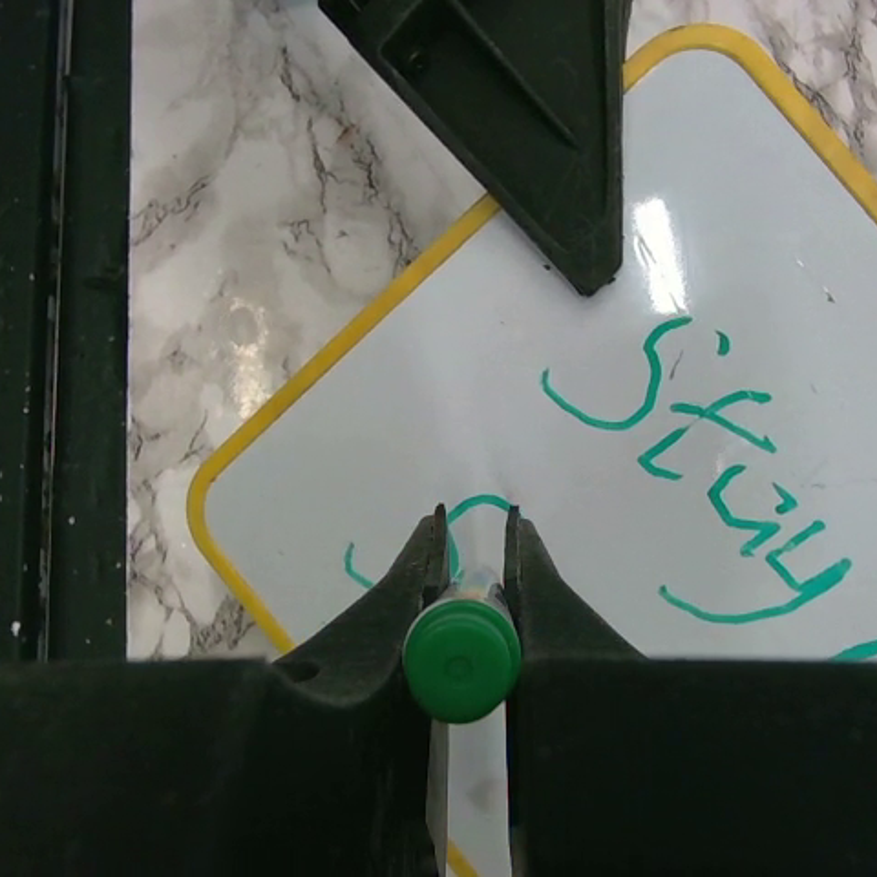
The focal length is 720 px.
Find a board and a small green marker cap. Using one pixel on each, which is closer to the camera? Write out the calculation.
Board: at (781, 448), depth ≈ 19.2 cm
Small green marker cap: at (463, 653), depth ≈ 6.1 cm
Compare the depths: 6.1 < 19.2
Closer to the camera: small green marker cap
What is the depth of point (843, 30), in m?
0.341
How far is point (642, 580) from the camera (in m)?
0.205
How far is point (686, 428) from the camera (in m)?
0.195
